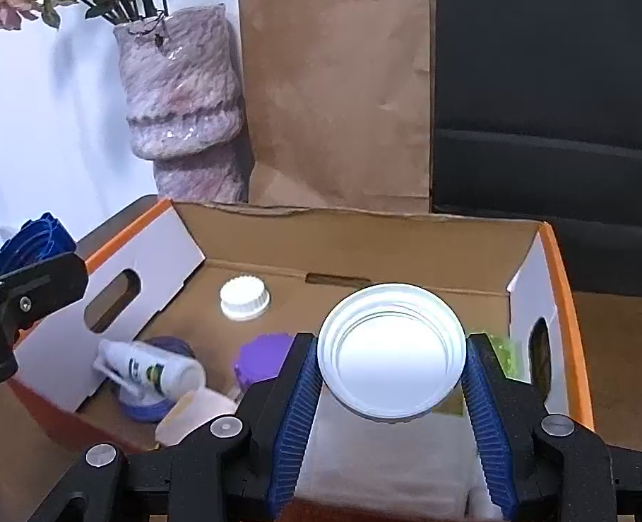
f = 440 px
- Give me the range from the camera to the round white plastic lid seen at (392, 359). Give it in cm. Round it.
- approximately 11 cm
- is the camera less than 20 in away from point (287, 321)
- yes
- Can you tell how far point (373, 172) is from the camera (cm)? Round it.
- approximately 38 cm
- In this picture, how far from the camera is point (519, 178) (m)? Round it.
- approximately 0.30 m
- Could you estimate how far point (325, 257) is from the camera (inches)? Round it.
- approximately 14 in
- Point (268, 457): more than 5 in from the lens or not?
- no
